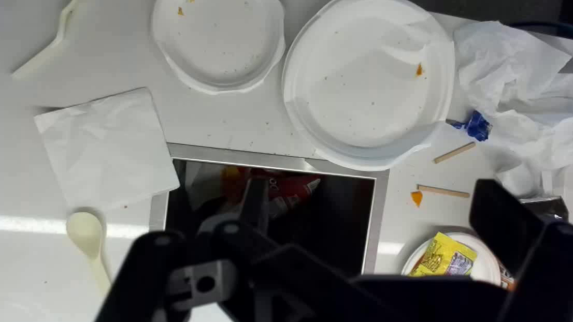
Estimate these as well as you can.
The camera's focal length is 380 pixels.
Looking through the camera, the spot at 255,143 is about 46.0 centimeters away.
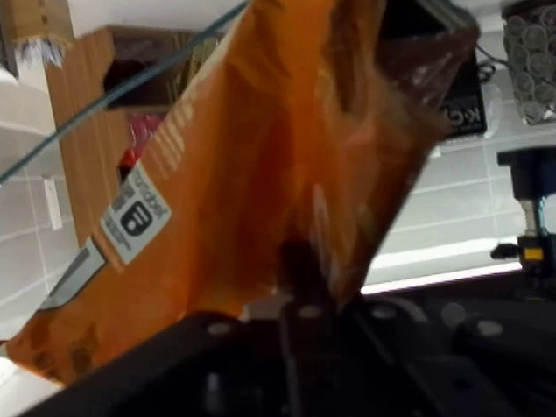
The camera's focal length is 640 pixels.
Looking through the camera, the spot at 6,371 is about 99.2 centimeters away.
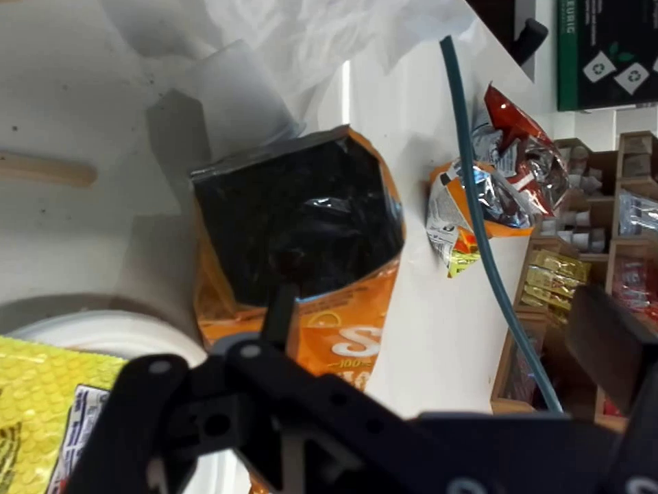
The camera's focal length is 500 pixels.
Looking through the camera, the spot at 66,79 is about 18.3 centimeters away.
